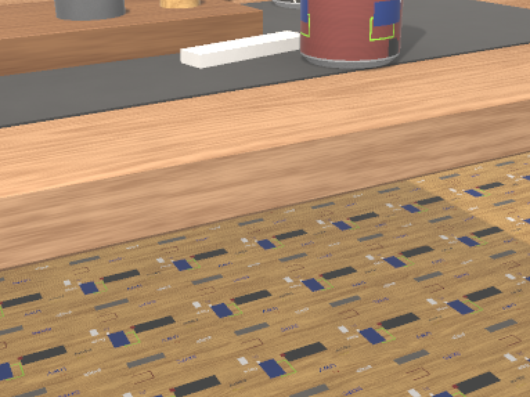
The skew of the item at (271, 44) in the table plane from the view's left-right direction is 40 deg.
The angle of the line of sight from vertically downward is 66 deg.
